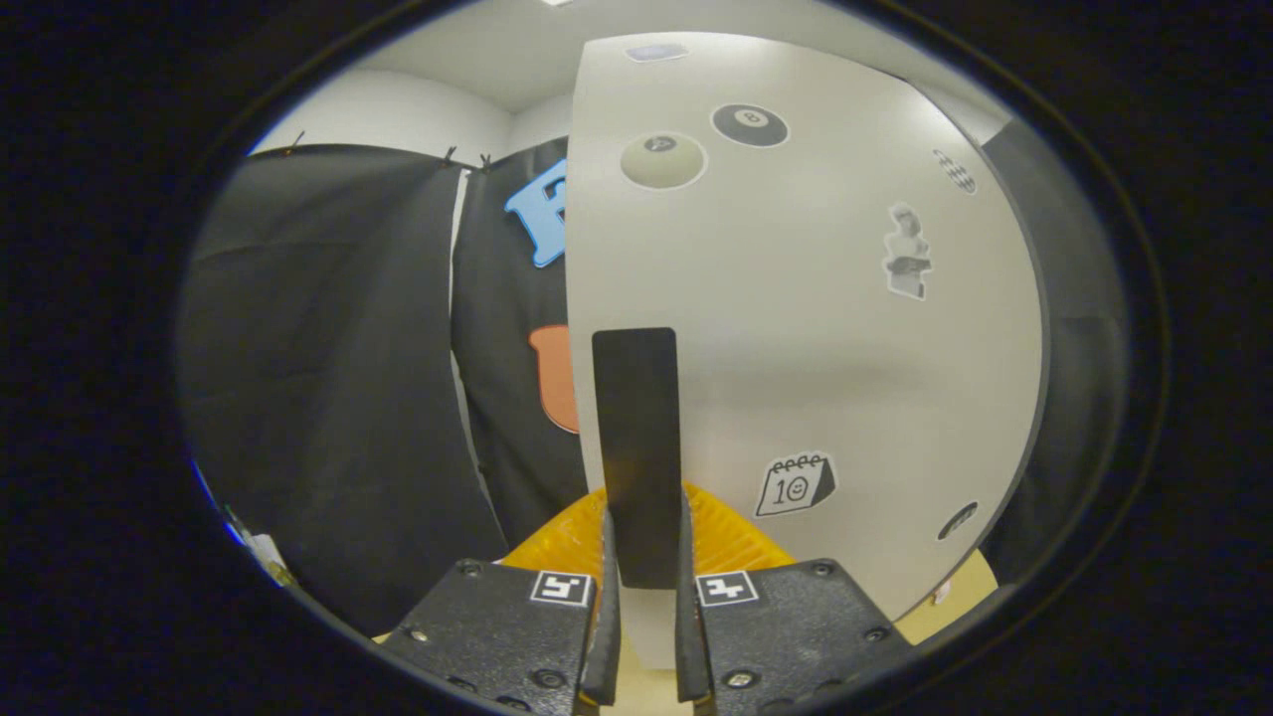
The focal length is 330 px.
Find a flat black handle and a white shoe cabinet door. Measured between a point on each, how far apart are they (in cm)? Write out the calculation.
Flat black handle: pixel (636, 437), depth ~ 12.6 cm
White shoe cabinet door: pixel (796, 328), depth ~ 15.8 cm
Offset in the image plane ~ 9.9 cm
Depth offset = 15.8 - 12.6 = 3.2 cm
Straight-line distance = sqrt(offset in the image plane**2 + depth offset**2) = sqrt(9.9**2 + 3.2**2) = 10.4 cm
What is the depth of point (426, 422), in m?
0.821
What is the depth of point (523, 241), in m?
0.878
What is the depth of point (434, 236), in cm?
82.3
